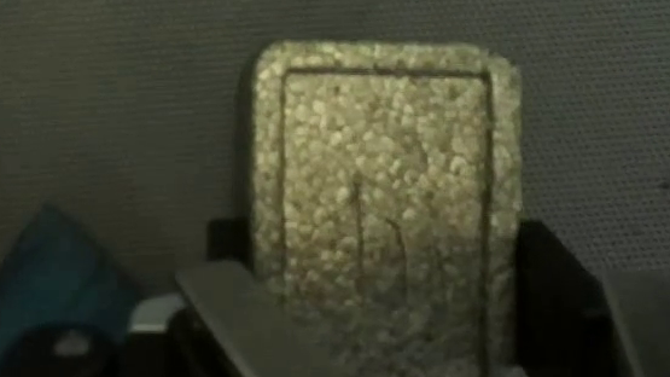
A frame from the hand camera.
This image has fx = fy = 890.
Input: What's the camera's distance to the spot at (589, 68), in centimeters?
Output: 20.6 cm
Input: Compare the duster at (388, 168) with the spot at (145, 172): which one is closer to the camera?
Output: the duster at (388, 168)
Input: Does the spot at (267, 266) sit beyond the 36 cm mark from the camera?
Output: nope
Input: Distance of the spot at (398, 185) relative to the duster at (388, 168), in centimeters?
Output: 0.4 cm
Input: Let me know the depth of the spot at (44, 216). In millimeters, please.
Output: 187 mm
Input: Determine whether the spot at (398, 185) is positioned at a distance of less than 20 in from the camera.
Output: yep
